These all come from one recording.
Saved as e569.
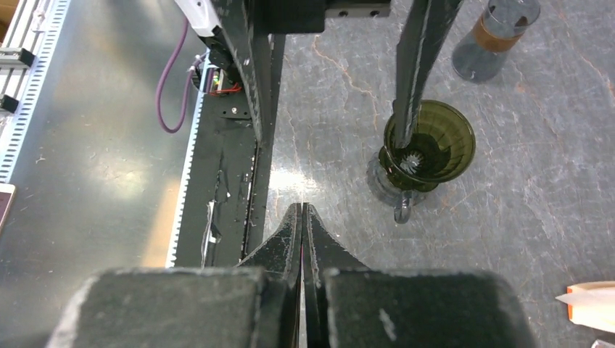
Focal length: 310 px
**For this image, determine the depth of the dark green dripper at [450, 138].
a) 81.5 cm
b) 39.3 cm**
b)

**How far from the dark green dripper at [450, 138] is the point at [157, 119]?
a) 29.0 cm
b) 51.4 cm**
b)

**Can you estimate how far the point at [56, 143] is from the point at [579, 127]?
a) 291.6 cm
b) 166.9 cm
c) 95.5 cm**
c)

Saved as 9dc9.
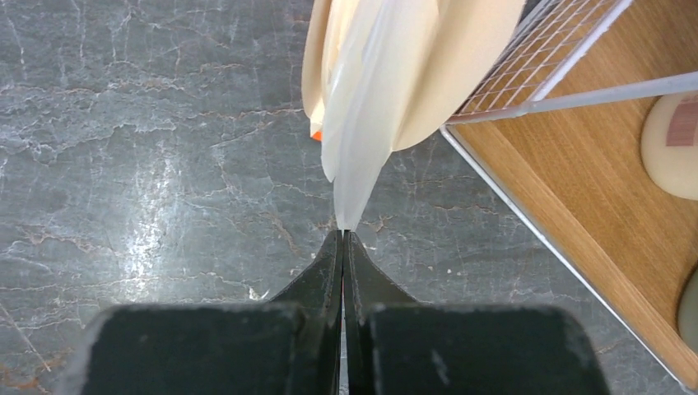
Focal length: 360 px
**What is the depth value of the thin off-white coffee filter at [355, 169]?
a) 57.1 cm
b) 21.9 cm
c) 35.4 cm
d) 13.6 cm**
d)

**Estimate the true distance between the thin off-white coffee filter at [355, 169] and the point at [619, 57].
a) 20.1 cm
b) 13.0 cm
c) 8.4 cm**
a)

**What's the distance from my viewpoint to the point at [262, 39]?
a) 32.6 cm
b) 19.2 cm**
b)

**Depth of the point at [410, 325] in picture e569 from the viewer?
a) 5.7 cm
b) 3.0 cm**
b)

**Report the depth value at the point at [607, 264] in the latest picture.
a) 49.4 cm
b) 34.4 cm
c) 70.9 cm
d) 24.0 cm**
d)

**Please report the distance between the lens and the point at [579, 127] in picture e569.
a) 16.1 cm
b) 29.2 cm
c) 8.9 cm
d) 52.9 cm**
d)

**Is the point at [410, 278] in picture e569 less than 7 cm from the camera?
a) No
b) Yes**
b)

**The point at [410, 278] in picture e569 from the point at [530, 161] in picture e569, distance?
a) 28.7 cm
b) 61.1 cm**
b)

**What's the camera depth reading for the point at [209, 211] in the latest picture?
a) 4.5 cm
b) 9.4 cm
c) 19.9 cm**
c)

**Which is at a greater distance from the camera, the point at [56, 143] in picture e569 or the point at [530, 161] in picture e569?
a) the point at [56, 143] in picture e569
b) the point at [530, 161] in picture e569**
a)

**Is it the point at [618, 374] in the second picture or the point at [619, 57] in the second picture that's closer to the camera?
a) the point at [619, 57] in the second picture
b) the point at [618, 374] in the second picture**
a)

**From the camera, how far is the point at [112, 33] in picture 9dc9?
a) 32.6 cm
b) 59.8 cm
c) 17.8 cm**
c)

